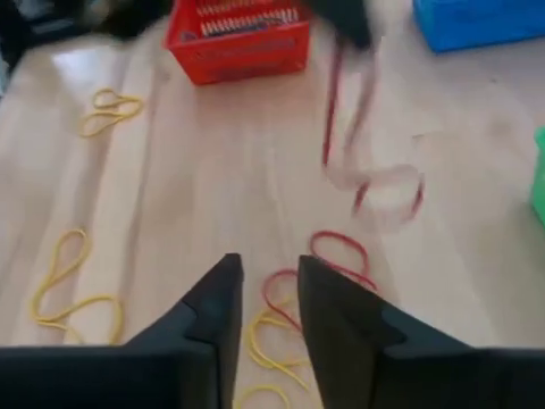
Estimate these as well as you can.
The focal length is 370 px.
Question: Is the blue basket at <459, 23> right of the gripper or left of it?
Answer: right

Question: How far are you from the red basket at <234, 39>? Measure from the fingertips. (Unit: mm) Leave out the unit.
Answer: 299

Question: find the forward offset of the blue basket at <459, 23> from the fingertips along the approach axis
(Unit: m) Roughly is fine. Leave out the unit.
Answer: 0.27

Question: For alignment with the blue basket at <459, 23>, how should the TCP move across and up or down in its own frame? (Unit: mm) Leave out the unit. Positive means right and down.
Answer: [189, -95]

